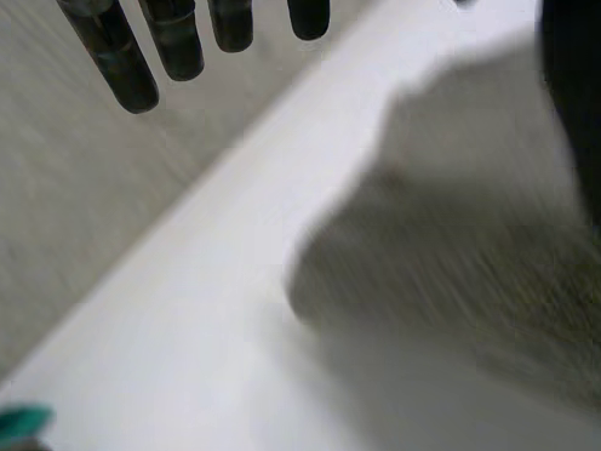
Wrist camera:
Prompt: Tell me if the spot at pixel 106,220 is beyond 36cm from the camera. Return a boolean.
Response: True

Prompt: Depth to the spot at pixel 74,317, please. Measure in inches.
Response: About 23.6in from the camera.

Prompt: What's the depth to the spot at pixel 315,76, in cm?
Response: 68.6cm.

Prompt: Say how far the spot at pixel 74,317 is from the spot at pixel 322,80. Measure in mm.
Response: 439mm

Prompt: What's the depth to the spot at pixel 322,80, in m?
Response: Around 0.641m.

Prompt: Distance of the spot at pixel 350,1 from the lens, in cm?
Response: That's 73.5cm.

